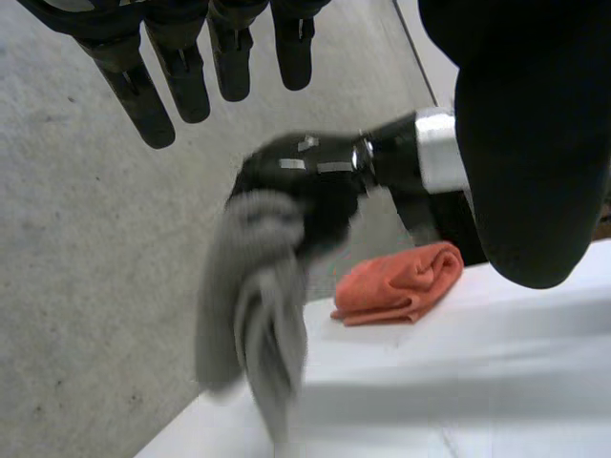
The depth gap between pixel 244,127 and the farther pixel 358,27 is 82cm.
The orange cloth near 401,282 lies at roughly 60cm from the camera.
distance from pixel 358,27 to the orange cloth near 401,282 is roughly 165cm
